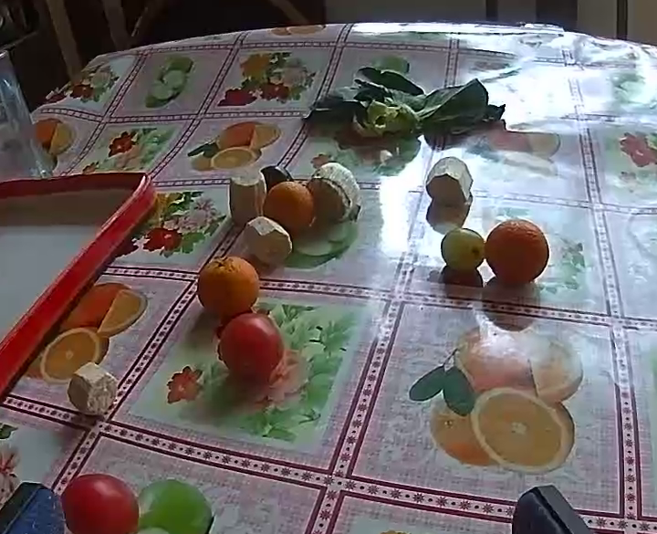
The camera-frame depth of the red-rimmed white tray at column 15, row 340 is 28 cm.
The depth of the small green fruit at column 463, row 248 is 31 cm.
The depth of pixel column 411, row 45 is 57 cm.
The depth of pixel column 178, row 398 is 27 cm.
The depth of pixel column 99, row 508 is 19 cm.
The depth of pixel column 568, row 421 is 23 cm.
